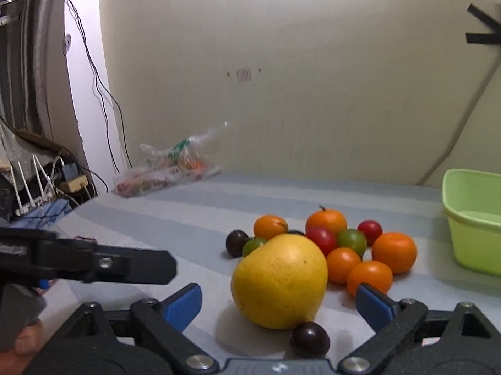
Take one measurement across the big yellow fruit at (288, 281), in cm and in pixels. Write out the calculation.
True size ~ 6.4 cm
Opposite edges: (242, 312), (325, 257)
Size in the image = sqrt((325 - 242)**2 + (312 - 257)**2) = 100 px
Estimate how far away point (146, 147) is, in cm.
54.8
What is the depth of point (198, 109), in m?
0.56
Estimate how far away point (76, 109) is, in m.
0.60
